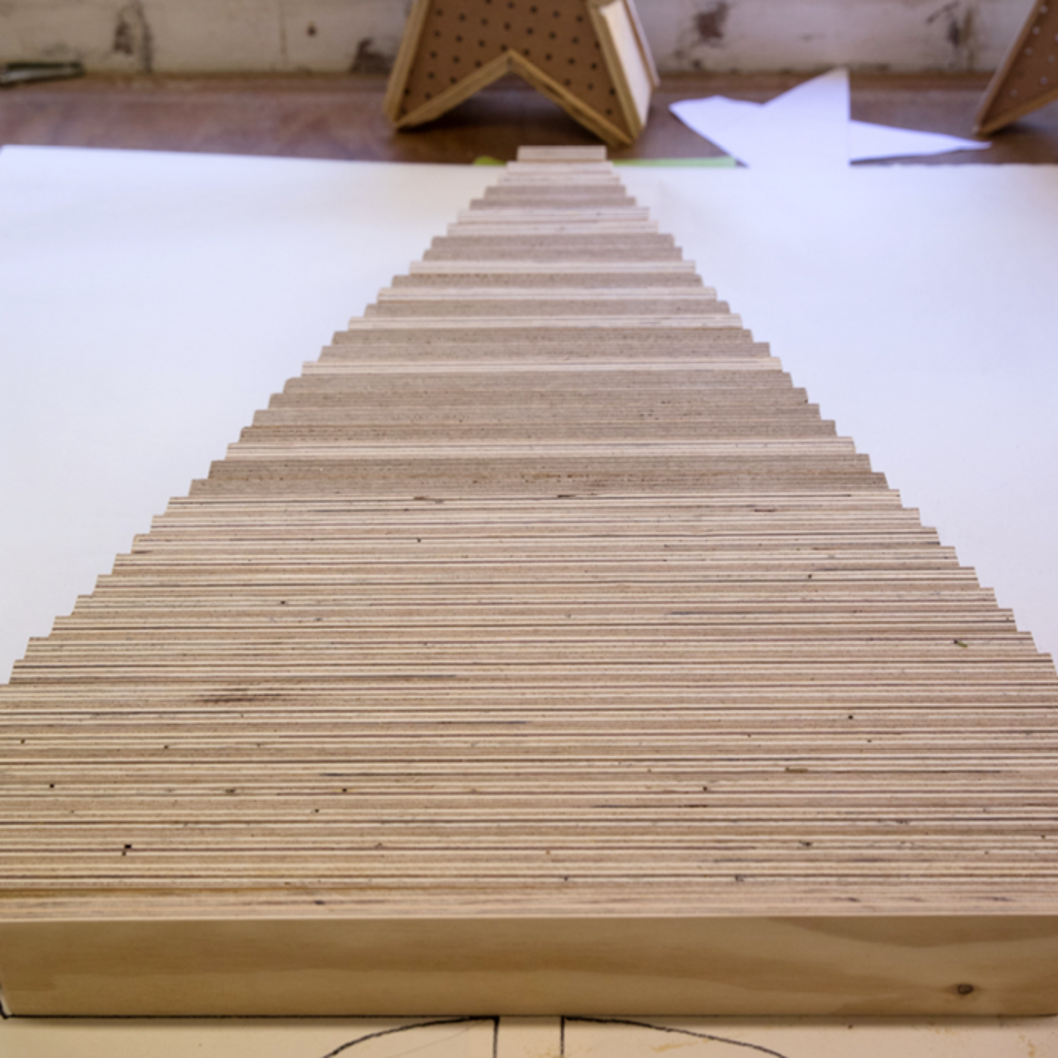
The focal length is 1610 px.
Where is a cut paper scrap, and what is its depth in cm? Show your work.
Position in the image: (805, 128)
Endpoints: (673, 112), (986, 143)
Apparent size = √((986 − 673)² + (143 − 112)²) = 315 px
True size ≈ 24.0 cm
Distance = focal length × true size ÷ apparent size = 1610 × 24.0 ÷ 315 = 122.7 cm
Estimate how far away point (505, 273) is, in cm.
94.5
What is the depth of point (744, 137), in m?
1.226
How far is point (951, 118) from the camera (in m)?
1.250
